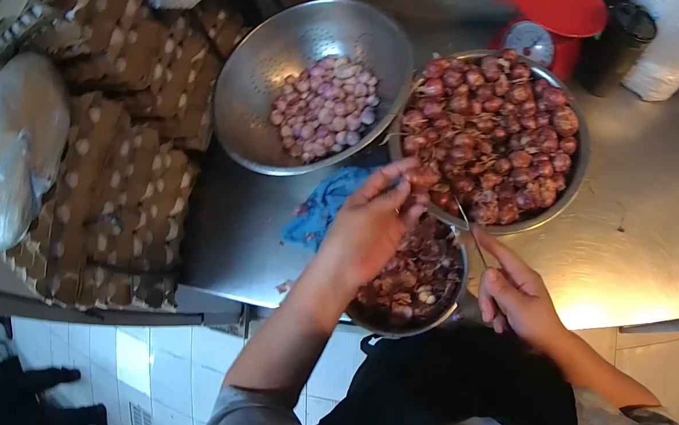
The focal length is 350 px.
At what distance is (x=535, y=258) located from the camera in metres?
0.509

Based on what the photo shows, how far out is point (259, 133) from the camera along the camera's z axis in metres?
0.614

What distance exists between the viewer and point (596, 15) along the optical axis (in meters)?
0.398

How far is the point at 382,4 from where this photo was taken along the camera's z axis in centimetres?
63.3

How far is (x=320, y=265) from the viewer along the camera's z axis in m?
0.340

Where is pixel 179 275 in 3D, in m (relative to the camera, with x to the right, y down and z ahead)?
(-0.309, 0.122, 0.617)

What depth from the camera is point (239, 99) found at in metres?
0.594

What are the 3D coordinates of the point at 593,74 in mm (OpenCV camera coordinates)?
(456, -252, 487)

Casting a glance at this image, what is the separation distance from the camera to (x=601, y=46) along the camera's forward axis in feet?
1.426

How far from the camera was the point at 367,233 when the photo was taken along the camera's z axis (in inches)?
13.07

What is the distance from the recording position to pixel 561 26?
42.7cm

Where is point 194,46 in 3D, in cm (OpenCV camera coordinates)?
(-29.2, -29.5, 57.6)

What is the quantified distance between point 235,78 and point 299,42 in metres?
0.138
